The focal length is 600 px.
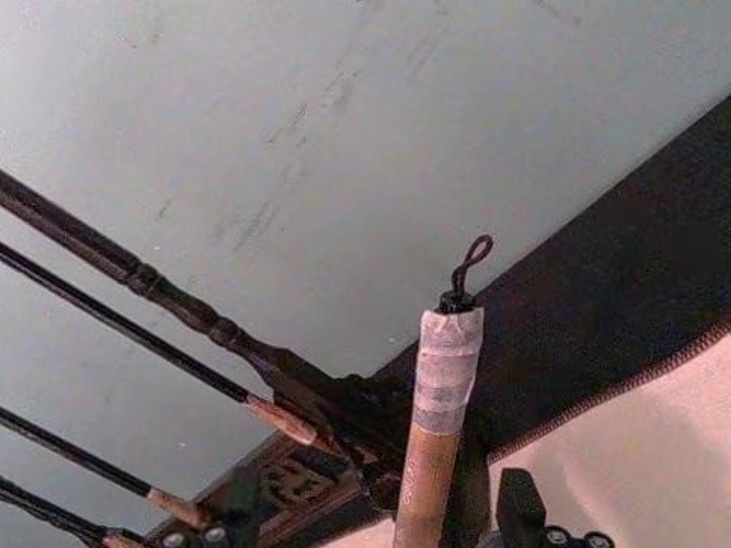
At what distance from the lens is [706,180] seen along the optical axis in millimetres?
308

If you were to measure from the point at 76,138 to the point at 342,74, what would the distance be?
0.20m

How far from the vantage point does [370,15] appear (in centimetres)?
33.8

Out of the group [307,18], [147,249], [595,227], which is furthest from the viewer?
[147,249]

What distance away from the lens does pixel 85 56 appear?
374mm

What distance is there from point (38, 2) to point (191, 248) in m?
0.19

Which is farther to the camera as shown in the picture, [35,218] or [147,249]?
[147,249]

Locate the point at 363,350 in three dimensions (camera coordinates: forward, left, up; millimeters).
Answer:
(507, 2, -66)

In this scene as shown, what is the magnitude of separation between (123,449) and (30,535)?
1.091 feet

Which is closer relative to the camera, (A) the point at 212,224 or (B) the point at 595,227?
(B) the point at 595,227

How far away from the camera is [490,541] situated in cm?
21.6

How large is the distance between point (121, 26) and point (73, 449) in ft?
0.82

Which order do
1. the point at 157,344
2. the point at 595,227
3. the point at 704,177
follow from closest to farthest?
the point at 157,344 → the point at 704,177 → the point at 595,227

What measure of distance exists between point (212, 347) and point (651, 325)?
14.65 inches

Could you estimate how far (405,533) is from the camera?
16.5cm

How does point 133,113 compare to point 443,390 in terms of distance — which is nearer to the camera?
point 443,390

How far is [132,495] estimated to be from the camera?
72.1 centimetres

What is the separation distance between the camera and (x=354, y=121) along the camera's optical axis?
0.38 m

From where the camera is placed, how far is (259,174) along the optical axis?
16.22 inches

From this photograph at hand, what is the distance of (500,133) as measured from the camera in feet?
1.22

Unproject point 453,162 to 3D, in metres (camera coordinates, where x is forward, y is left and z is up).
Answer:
(0.387, -0.057, 0.072)

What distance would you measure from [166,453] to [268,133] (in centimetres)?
42.2

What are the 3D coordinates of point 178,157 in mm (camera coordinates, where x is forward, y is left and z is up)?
(412, 129, 80)
